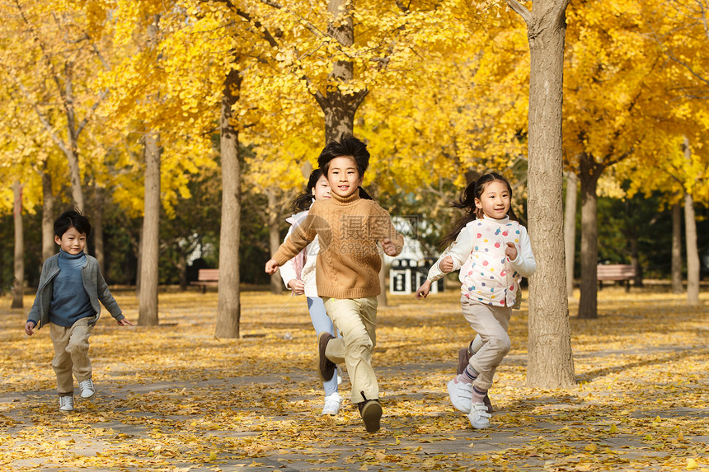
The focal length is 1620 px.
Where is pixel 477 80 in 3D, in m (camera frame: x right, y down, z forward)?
(2.62, -3.31, 34.40)

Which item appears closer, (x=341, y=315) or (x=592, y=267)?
(x=341, y=315)

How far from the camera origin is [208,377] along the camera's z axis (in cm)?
1823

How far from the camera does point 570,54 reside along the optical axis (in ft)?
107

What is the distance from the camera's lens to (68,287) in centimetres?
1369

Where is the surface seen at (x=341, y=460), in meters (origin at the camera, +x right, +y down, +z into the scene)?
(-0.07, 1.30, 9.35)

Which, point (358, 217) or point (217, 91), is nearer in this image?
point (358, 217)

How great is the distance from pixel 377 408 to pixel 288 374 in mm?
8294

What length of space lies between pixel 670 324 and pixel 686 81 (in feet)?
16.0

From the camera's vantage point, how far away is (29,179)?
148ft

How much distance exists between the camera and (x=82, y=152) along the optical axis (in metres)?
42.4

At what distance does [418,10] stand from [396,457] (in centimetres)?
1403

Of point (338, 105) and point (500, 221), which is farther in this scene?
point (338, 105)

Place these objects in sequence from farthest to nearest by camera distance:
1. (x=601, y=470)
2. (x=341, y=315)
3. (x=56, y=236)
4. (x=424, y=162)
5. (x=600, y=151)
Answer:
1. (x=424, y=162)
2. (x=600, y=151)
3. (x=56, y=236)
4. (x=341, y=315)
5. (x=601, y=470)

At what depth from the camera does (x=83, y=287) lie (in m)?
13.8

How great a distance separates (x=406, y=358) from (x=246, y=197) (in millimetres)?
50118

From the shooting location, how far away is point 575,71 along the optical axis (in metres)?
31.5

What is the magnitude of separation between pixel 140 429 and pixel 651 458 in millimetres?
4168

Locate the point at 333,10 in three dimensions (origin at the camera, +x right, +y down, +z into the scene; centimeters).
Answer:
(-30, -318, 2281)

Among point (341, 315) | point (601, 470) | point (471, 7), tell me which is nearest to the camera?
point (601, 470)

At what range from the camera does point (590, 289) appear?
3512cm

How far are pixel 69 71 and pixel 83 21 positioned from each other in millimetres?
2174

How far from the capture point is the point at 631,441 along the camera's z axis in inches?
402
